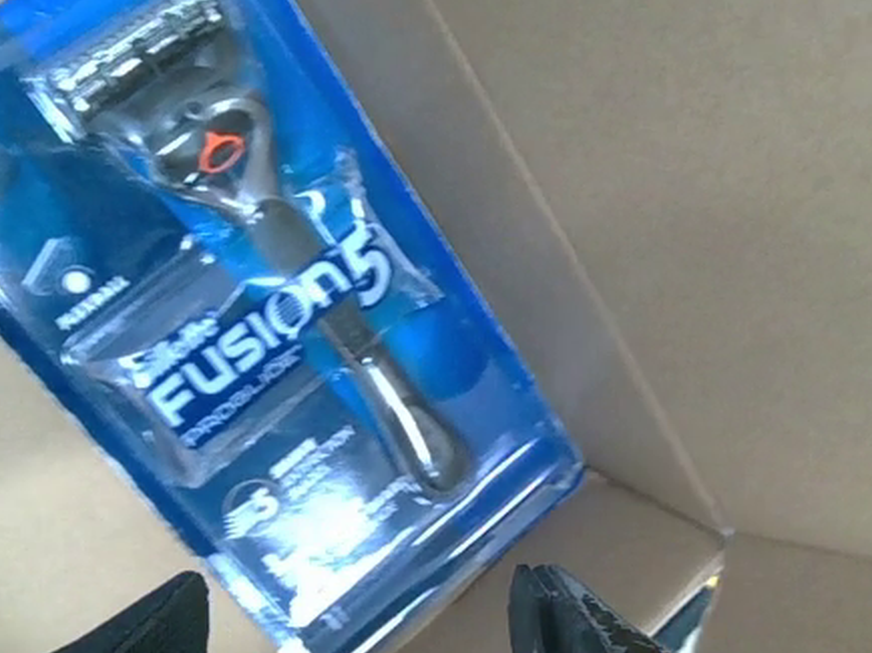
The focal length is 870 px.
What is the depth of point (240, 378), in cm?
19.4
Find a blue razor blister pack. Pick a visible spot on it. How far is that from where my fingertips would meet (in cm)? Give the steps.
Where the fingertips would meet: at (372, 579), depth: about 14.8 cm
Blue razor blister pack: at (197, 288), depth: about 19.4 cm
Forward = object depth - fingertip depth = 19.4 - 14.8 = 4.6 cm
Right of the fingertips: about -4.2 cm
Down from the fingertips: about -5.8 cm
Total distance = sqrt(forward^2 + right^2 + down^2) = sqrt(4.6^2 + (-4.2)^2 + (-5.8)^2) = 8.5 cm
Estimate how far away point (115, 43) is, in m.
0.190
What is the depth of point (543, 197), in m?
0.181
